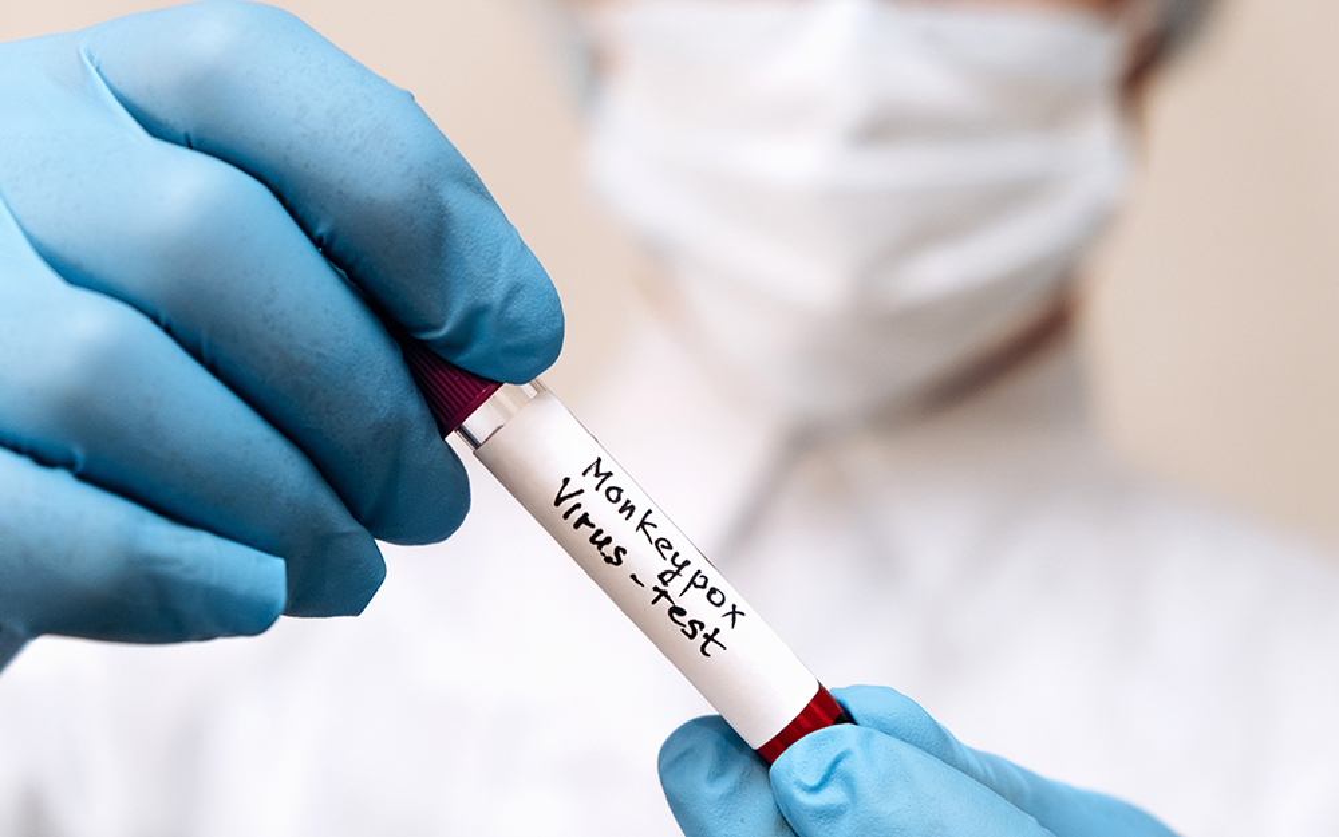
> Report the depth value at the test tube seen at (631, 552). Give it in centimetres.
19.3 cm
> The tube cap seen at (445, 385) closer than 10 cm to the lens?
no
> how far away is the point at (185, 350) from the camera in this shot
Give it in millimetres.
192 mm
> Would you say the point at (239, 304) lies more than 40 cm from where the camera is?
no
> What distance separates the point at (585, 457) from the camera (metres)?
0.194 m
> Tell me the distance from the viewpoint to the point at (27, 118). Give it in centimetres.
19.6 cm
